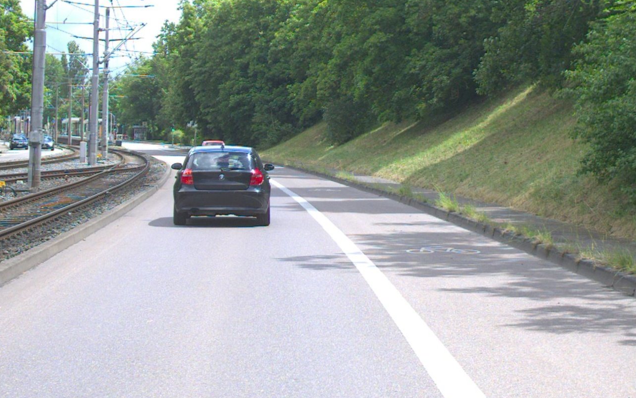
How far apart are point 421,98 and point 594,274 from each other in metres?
58.0

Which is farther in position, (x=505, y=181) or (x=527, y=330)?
(x=505, y=181)

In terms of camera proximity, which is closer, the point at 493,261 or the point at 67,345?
the point at 67,345

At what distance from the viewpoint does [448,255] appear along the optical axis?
22.9m

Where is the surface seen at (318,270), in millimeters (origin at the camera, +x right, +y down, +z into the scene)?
(7, 834, 20173)

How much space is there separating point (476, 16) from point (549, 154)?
2879 cm

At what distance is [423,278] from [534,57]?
33493 mm

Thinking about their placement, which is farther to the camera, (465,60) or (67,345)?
(465,60)

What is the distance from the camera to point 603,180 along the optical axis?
30.8 m

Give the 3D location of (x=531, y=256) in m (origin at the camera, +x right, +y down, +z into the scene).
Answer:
(2.83, 0.76, 22.56)

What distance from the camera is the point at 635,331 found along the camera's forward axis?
45.1ft

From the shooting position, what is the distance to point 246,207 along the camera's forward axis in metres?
29.0

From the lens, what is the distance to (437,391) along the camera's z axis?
34.5ft

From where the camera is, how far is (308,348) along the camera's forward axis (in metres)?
12.6

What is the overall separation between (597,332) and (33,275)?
282 inches

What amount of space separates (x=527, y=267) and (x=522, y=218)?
363 inches

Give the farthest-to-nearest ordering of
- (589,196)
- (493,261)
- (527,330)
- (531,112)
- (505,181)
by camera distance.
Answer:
(531,112) > (505,181) > (589,196) > (493,261) > (527,330)

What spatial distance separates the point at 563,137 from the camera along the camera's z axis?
4316 cm

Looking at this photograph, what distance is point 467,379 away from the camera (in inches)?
436

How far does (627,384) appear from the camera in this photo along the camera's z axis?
10901mm

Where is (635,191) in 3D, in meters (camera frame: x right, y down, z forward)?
(5.27, -0.13, 28.25)

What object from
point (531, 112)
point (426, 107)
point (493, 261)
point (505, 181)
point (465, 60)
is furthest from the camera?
point (426, 107)

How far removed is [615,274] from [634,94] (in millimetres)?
8153
